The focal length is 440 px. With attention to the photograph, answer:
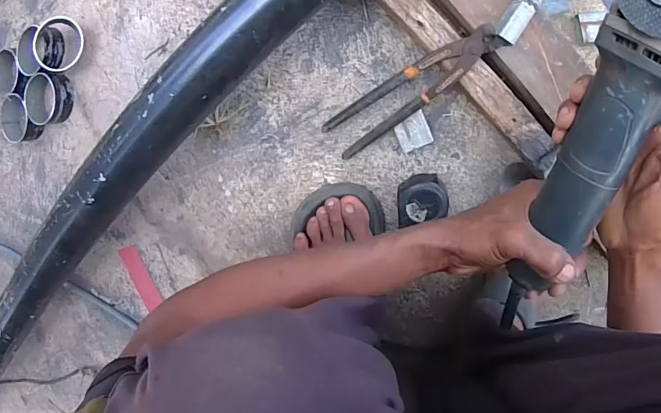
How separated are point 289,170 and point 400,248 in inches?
9.11

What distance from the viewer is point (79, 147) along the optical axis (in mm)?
549

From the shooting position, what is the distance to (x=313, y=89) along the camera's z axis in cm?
49.3

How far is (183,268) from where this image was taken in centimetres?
57.0

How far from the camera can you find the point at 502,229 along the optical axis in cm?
28.5

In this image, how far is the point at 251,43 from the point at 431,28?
0.593 feet

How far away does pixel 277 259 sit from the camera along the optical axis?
0.344 metres

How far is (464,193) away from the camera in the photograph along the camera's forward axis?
496 mm

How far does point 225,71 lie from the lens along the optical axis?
1.269 ft

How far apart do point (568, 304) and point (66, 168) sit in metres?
0.709

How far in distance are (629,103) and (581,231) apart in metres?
0.100

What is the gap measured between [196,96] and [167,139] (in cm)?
5.9

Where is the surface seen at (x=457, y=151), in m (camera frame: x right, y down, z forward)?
(0.145, -0.061, 0.485)

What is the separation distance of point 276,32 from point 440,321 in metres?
0.395

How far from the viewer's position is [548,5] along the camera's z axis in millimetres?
391

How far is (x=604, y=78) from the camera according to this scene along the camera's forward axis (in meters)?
0.231

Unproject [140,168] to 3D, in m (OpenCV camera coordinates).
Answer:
(-0.201, -0.033, 0.435)

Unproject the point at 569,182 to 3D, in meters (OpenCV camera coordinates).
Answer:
(0.161, -0.013, 0.268)
